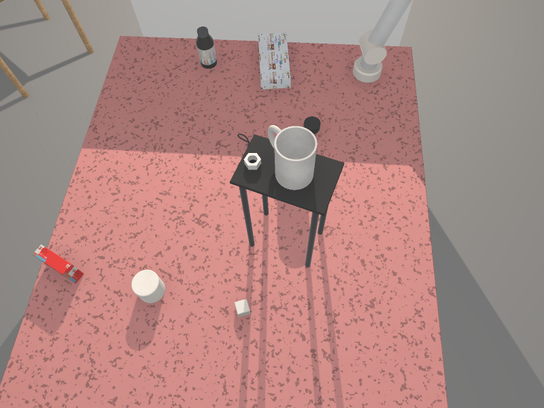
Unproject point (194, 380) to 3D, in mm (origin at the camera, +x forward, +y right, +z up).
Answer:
(861, -157, -355)

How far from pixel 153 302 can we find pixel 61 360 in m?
0.213

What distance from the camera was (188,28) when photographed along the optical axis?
1.504m

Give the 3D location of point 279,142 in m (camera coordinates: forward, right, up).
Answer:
(0.689, 0.013, 0.099)

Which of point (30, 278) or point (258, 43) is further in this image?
point (30, 278)

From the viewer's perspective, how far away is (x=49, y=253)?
36.36 inches

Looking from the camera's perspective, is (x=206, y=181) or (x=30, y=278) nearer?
(x=206, y=181)

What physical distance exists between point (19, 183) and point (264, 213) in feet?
4.292

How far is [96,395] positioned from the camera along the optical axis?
0.852 m

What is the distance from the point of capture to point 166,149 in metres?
1.124

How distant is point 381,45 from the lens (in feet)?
3.660

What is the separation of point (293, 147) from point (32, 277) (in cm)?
133.6

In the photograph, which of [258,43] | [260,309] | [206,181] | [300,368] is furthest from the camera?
[258,43]

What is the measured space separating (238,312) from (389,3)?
0.806m

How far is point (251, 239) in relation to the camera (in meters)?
0.955

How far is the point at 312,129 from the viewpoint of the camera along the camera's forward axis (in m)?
1.118

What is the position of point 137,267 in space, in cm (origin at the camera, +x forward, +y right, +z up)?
(97.5, -30.8, -14.5)

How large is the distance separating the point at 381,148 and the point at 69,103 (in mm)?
1551

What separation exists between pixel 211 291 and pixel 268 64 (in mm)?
652

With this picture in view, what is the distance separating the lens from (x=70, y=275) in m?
0.928

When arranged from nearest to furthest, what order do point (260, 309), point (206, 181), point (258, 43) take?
point (260, 309)
point (206, 181)
point (258, 43)

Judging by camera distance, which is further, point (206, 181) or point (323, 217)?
point (206, 181)

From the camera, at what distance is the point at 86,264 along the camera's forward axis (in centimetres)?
98.1
